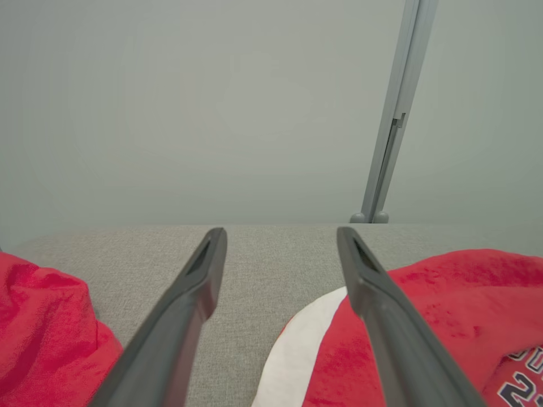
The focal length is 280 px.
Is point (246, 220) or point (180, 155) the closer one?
point (180, 155)

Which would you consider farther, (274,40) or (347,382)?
(274,40)

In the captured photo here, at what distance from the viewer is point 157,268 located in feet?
1.045

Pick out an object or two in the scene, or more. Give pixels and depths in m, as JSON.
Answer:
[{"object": "garment", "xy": [464, 306], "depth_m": 0.205}]

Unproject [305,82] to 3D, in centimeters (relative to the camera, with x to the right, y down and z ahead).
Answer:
(7.5, -26.1, 60.1)

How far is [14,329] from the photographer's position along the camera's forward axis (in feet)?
0.621

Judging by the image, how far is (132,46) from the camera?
557mm

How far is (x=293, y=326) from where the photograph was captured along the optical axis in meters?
0.222

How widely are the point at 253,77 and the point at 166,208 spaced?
38.1 centimetres

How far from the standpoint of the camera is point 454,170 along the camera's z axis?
712 millimetres

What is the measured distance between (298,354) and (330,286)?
0.107 meters

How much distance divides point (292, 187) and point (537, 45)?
65.4cm

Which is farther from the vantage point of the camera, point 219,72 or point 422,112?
point 422,112

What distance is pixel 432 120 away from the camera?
656 millimetres

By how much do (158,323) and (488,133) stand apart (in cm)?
86.5

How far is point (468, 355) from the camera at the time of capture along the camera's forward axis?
163 millimetres

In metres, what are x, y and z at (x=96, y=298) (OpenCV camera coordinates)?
(-0.172, 0.094, 0.275)

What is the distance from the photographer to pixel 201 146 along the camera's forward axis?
651mm
